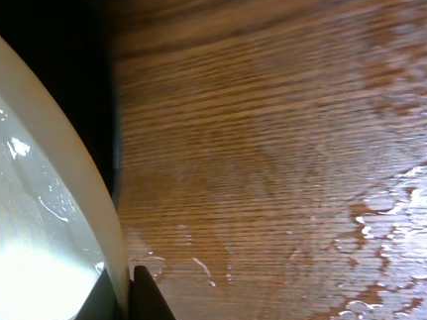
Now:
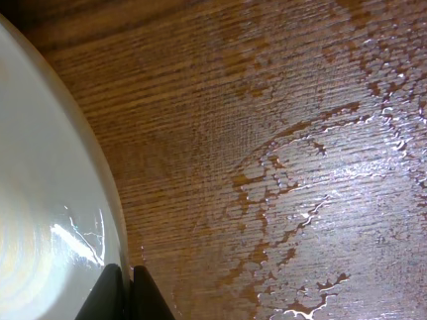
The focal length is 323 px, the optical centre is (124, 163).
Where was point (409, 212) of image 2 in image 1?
out of view
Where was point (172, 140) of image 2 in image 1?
[283, 157]
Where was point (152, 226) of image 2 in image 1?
[243, 246]
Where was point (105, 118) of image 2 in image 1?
[208, 127]
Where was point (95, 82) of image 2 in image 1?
[203, 88]
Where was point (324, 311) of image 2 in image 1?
out of view
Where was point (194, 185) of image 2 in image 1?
[301, 209]
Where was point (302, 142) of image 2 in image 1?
out of view
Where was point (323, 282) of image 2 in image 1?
out of view
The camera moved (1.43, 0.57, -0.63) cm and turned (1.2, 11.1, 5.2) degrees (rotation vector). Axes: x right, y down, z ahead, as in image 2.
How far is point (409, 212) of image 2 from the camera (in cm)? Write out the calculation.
Match in image 1: out of view, so can't triangulate
Depth ≈ 13.4 cm
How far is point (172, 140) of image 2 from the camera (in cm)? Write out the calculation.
Match in image 1: (283, 157)
Lens distortion: small
Without the rotation = (283, 157) rotated by (-1.2, -11.1, -5.2) degrees = (210, 153)
Disparity in x = 210 − 172 = 38 px
Pixels from centre = 210 − 124 = 86 px
Depth = (focal length × move right − pixels from centre × move ahead) / disparity = (323 × 1.43 − 86 × (-0.63)) / 38 = (461.89 − (-54.18)) / 38 = 516.07 / 38 = 13.6 cm
